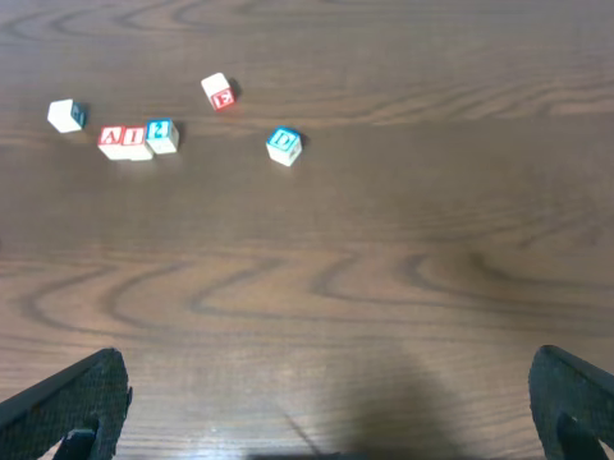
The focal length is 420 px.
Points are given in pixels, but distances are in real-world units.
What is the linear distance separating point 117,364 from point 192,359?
1.172 ft

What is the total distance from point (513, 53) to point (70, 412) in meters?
0.636

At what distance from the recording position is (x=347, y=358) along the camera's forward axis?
1.351 feet

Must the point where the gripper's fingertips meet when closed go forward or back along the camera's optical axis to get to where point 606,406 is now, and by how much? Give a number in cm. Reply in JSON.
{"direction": "back", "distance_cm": 2.8}

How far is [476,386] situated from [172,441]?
29.5cm

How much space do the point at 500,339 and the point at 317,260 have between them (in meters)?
0.202

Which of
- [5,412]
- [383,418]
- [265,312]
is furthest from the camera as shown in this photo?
[265,312]

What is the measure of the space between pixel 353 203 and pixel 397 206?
0.050 metres

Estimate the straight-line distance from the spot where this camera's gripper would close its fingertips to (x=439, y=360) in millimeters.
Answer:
343

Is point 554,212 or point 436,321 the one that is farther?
point 554,212

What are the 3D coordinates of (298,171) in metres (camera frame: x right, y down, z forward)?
(-0.009, -0.071, 0.508)

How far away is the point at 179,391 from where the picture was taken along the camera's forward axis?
419 millimetres

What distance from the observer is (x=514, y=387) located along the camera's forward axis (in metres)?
0.382

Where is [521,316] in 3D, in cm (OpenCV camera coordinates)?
(21.6, 8.7, 40.8)

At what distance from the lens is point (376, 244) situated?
0.457 meters

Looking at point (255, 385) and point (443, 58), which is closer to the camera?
point (255, 385)

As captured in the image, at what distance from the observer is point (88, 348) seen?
0.448 m

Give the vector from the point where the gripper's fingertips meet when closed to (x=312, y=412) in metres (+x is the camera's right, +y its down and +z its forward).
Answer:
(0.003, 0.139, 0.301)

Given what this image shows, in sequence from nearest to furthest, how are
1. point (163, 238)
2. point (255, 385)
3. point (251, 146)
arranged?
point (255, 385) → point (163, 238) → point (251, 146)

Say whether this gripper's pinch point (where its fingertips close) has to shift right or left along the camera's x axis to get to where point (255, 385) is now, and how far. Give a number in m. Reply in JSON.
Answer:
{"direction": "left", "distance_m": 0.054}

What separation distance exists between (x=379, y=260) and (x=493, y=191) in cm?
15.7

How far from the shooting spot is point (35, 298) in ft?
1.572

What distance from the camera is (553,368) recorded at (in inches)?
3.23

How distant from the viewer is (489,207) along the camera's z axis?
0.460 meters

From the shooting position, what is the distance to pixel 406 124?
520 millimetres

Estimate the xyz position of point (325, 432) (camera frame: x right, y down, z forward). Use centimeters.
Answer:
(1.8, 18.9, 38.7)
